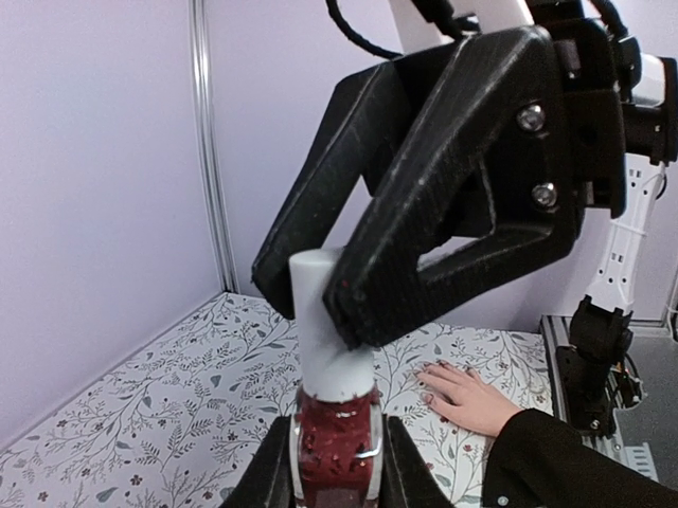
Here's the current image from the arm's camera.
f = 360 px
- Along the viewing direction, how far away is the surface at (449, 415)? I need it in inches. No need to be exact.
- That's 16 in.
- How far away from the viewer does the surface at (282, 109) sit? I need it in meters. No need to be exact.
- Close to 0.69 m.
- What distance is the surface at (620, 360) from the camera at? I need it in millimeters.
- Looks like 351 mm.
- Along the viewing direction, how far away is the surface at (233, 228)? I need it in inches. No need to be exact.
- Roughly 33 in.
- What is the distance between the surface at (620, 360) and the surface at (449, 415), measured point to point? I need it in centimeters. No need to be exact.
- Somewhere around 24 cm.
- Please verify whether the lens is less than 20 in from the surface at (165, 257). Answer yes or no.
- No.
